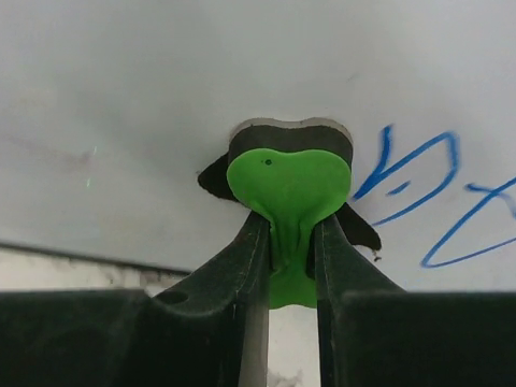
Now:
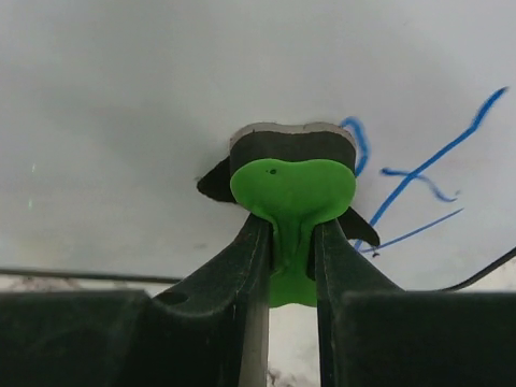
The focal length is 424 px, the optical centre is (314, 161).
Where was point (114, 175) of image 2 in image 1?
[199, 204]
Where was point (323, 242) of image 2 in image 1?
on the gripper
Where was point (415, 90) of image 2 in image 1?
[497, 148]
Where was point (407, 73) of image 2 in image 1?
[493, 132]
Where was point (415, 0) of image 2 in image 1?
[513, 68]
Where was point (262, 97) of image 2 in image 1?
[357, 143]
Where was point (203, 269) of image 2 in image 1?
on the gripper
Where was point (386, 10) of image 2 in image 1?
[485, 75]
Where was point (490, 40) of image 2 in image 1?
out of view
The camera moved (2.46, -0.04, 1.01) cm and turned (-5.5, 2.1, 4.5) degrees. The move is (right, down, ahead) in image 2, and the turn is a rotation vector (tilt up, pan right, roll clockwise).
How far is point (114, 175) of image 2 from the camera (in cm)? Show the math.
Same point in image 1: (199, 204)
Lens distortion: small
With the camera's turn undone = (199, 204) rotated by (5.5, -2.1, -4.5) degrees = (185, 173)
Parallax in x = 185 - 114 = 71 px
Pixels from centre = 185 - 314 = -129 px
Depth = (focal length * move right - pixels from centre * move ahead) / parallax = (424 * 2.46 - (-129) * 1.01) / 71 = (1043.04 - (-130.29)) / 71 = 1173.33 / 71 = 16.5 cm
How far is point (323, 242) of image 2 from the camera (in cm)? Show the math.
Same point in image 1: it moves with the camera, so can't triangulate
Estimated depth ≈ 10.9 cm
